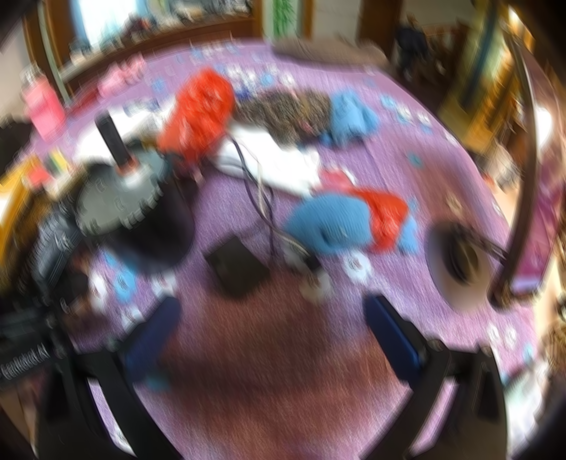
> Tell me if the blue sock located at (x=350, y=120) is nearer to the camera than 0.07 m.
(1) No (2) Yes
(1)
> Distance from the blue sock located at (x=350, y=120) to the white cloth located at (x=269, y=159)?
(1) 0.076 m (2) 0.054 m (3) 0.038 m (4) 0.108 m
(1)
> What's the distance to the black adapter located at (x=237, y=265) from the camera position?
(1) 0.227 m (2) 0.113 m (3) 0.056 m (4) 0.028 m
(2)
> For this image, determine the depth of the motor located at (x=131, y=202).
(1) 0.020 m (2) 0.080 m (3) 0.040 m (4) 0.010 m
(2)
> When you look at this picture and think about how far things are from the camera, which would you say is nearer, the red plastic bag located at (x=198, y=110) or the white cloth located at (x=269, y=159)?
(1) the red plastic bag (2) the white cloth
(1)
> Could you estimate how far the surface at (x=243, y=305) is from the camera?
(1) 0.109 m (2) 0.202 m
(1)
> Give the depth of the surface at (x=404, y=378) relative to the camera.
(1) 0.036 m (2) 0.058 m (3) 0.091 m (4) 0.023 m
(2)
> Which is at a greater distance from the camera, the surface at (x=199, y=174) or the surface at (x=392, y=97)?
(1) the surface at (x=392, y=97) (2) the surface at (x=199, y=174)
(1)
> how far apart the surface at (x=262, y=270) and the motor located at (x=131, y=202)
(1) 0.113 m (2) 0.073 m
(2)
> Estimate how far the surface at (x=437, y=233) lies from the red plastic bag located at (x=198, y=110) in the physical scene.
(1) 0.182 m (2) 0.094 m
(1)
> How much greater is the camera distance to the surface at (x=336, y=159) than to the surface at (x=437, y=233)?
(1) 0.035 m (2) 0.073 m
(1)
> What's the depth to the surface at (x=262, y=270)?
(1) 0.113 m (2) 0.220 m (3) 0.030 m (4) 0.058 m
(1)
